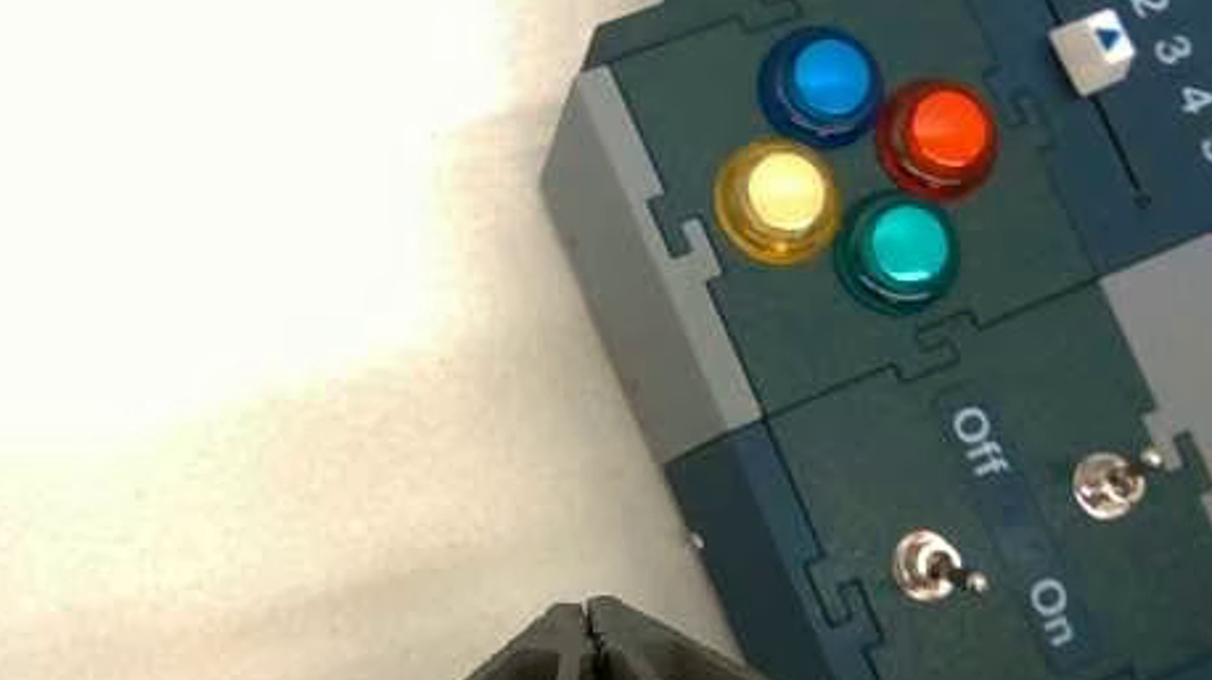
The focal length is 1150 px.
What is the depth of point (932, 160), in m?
0.291
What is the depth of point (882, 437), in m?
0.289
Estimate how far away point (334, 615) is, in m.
0.357
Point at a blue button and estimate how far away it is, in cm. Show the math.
Pixel: (816, 78)
Edges: (760, 88), (879, 88)
Apparent size = 879 - 760 = 119 px
Real size ≈ 3.1 cm
Distance from the camera = focal length * real size / apparent size = 1150 * 3.1 / 119 = 30.0 cm
